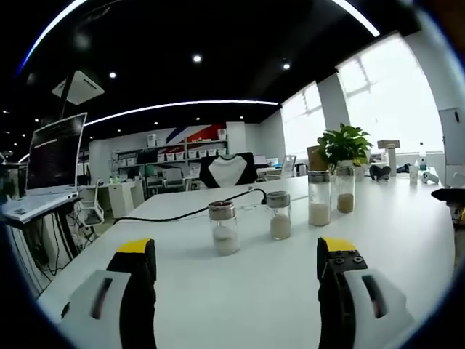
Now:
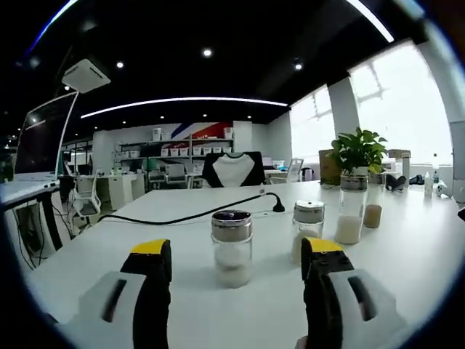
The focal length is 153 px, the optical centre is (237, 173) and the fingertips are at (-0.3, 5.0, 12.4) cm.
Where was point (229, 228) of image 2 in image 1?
[219, 211]
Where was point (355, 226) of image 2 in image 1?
[324, 211]
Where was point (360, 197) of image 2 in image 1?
[327, 187]
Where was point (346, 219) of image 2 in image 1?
[316, 206]
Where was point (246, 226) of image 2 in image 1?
[230, 209]
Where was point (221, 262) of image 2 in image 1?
[216, 236]
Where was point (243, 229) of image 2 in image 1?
[228, 211]
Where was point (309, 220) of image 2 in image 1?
[278, 205]
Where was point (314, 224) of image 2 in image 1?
[282, 208]
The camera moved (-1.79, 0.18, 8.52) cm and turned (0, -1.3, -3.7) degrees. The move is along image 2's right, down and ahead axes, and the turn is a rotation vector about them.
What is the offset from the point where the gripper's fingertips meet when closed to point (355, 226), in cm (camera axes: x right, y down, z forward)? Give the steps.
Same point in image 1: (324, 211)
Lens distortion: too large to triangulate
Depth by eye ~ 19.2 cm
Right of the camera ~ 20.2 cm
Down from the camera ~ 9.0 cm
Offset = (right, down, depth) - fingertips = (20.2, 9.0, 19.2) - (-0.3, 5.0, 12.4) = (20.5, 4.0, 6.8) cm
Between the fingers? no
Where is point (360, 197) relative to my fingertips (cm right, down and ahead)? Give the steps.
Same point in image 1: (327, 187)
Lens distortion: too large to triangulate
Depth by eye ~ 18.8 cm
Right of the camera ~ 20.1 cm
Down from the camera ~ 3.9 cm
Offset = (right, down, depth) - fingertips = (20.1, 3.9, 18.8) - (-0.3, 5.0, 12.4) = (20.4, -1.1, 6.4) cm
Between the fingers? no
